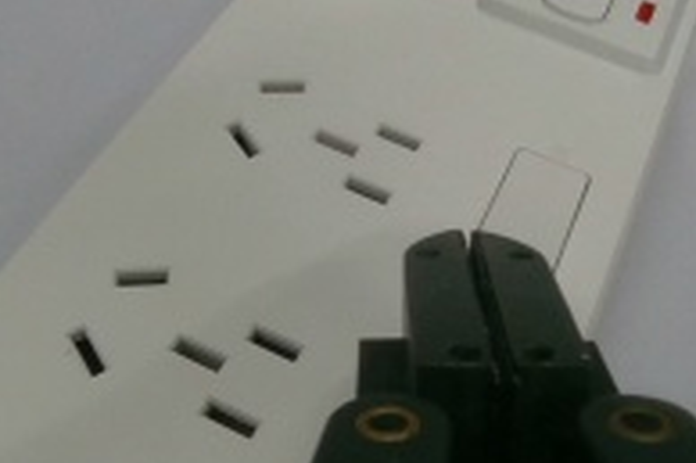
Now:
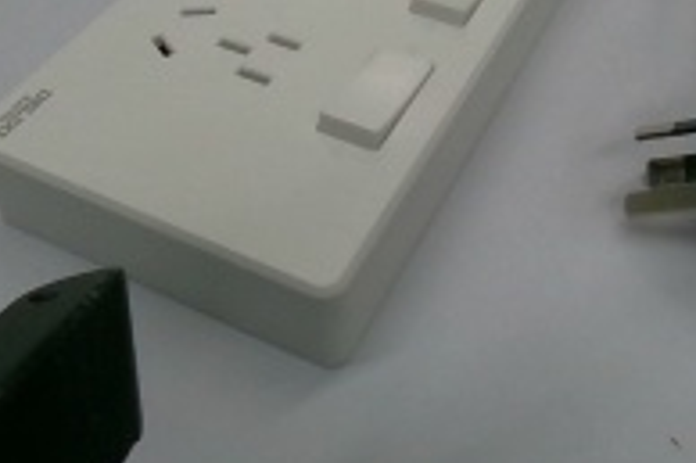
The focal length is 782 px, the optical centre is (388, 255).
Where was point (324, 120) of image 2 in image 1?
out of view
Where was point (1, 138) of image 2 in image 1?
out of view
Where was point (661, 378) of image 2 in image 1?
out of view
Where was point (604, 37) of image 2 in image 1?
hidden
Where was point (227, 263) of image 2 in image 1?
out of view
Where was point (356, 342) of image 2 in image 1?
out of view
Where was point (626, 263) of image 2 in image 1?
out of view
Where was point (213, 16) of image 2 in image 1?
out of view
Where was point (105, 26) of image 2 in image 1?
out of view
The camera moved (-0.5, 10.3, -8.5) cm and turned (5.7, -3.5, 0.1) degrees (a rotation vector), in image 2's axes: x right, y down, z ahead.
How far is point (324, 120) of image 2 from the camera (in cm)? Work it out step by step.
Same point in image 1: out of view, so can't triangulate
Depth ≈ 15.7 cm
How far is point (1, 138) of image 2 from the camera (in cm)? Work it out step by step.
Same point in image 1: out of view, so can't triangulate
Depth ≈ 15.5 cm
